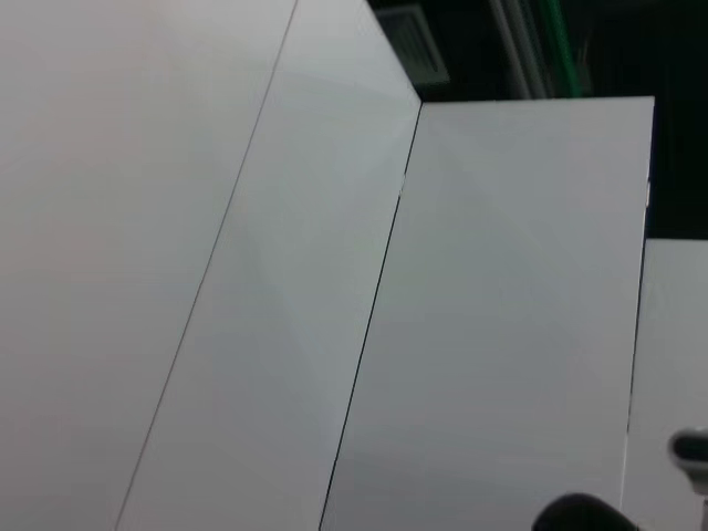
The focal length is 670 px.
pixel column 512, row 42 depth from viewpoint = 2.52 m
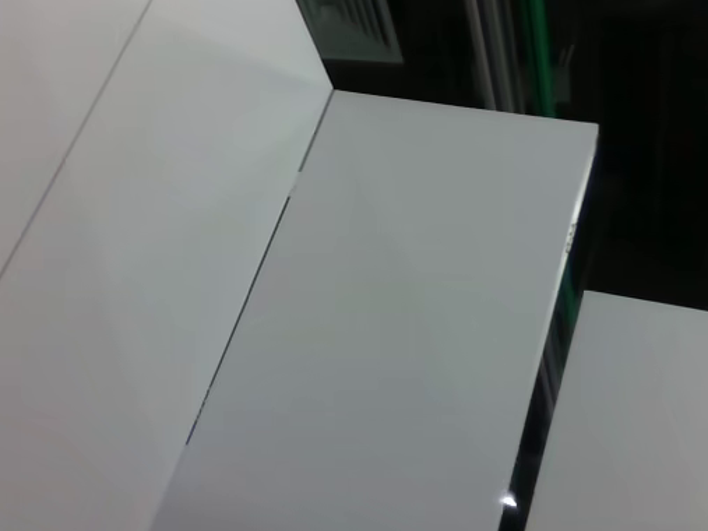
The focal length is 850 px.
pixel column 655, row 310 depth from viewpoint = 1.64 m
